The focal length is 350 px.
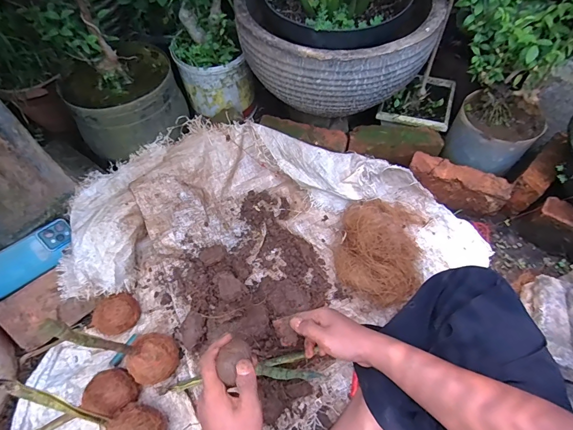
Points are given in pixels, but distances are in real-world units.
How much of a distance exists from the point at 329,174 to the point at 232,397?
45.8cm

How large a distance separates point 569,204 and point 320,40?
1.791 ft

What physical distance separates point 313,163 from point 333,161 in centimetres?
4.0

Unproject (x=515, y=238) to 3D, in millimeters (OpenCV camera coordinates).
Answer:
(482, 49, 736)

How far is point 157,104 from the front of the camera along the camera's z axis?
0.716 metres

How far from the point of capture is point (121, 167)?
2.421ft

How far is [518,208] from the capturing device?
0.719m

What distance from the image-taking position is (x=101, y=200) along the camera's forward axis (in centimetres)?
70.5

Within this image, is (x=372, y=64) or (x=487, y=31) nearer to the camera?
(x=372, y=64)

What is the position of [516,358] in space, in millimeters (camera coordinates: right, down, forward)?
(283, 177, 430)

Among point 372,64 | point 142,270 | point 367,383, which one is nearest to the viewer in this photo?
point 367,383

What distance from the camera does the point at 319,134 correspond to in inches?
29.64

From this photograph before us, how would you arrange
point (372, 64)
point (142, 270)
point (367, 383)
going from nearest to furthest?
point (367, 383), point (372, 64), point (142, 270)

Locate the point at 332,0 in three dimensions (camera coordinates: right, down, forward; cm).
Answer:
(7.9, -36.7, 60.0)

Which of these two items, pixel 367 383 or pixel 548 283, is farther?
pixel 548 283

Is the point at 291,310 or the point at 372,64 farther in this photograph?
the point at 291,310

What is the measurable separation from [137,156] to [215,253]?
0.916ft

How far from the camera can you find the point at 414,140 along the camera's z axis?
0.739m

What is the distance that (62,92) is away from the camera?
710 millimetres

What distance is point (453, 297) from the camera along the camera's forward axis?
481mm

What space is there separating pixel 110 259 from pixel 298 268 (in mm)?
353

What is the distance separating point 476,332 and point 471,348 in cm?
2.2

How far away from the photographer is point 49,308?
2.102 ft
